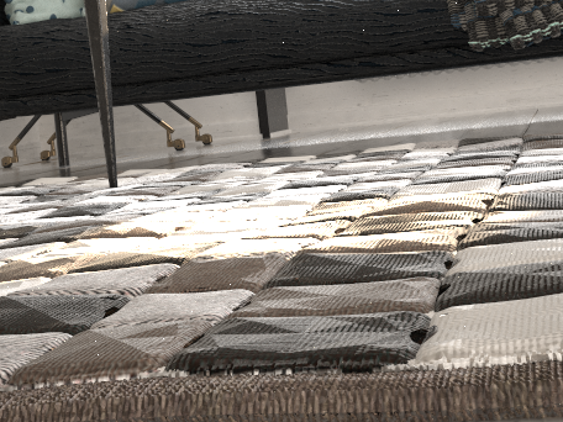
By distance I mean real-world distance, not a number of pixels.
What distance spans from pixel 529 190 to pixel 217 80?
1.46 metres

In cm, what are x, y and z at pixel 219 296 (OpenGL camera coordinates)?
(-4, -5, -70)

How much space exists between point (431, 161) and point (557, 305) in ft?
3.81

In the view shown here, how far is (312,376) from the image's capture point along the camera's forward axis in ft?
1.64

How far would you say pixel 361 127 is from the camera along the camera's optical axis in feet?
13.8

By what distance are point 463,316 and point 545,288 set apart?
0.06 m

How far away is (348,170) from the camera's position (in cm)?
174

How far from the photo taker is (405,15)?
234 centimetres

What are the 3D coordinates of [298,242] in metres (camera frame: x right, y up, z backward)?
(0.01, -0.02, -0.88)

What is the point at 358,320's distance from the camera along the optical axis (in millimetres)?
580

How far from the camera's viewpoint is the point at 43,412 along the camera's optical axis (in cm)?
51

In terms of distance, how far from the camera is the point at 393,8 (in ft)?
7.71

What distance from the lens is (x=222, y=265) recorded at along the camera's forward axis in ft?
2.62

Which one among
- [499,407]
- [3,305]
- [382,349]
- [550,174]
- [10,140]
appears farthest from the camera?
[10,140]

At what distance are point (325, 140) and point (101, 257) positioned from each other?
2518 millimetres

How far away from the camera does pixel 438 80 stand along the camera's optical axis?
432 centimetres

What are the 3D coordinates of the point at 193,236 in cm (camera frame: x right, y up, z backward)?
(-8, -2, -105)

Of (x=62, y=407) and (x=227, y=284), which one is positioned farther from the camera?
(x=227, y=284)

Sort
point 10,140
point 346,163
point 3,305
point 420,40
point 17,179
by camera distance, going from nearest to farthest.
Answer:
1. point 3,305
2. point 346,163
3. point 420,40
4. point 17,179
5. point 10,140

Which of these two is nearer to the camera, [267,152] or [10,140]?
[267,152]

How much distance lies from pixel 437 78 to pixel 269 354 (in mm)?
3889

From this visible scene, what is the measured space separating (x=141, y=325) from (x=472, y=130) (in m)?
2.49

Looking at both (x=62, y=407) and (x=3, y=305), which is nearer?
(x=62, y=407)
